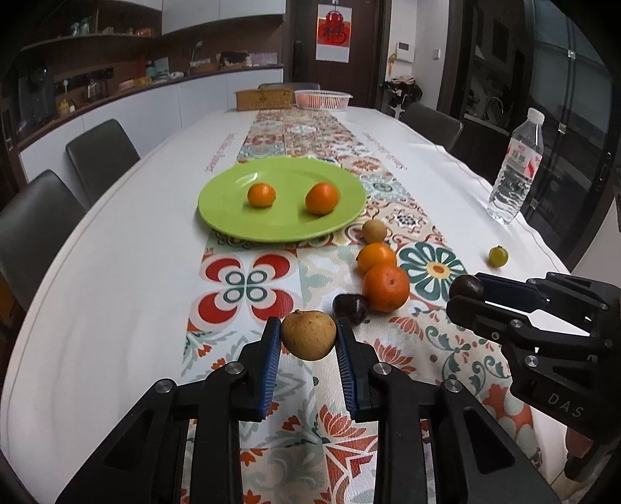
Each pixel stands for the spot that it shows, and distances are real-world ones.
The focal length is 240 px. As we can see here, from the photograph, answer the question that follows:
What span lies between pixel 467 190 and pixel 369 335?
0.412 m

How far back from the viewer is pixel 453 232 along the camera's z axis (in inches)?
11.25

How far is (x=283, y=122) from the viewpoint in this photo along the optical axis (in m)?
0.674

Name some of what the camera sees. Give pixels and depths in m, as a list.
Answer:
- bench (117, 271): 0.214 m
- tan round fruit (309, 335): 0.104 m
- dark fruit (466, 286): 0.129 m

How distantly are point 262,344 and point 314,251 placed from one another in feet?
0.525

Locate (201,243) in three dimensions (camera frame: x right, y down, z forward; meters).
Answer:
(-0.120, -0.023, 0.250)

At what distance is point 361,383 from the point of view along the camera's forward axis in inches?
2.89

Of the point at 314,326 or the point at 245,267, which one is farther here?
the point at 245,267

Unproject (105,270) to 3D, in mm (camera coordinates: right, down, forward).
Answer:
(-247, 8, 215)

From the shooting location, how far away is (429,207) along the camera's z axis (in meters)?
0.326

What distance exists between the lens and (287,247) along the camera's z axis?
248mm

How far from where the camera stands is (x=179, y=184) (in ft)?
1.172

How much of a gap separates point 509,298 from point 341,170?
29.5 centimetres

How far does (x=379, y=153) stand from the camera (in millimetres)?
481

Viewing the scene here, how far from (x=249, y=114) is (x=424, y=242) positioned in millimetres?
881

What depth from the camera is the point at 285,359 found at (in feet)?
0.539

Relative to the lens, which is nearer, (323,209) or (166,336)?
(166,336)

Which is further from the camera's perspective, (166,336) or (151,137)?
(151,137)
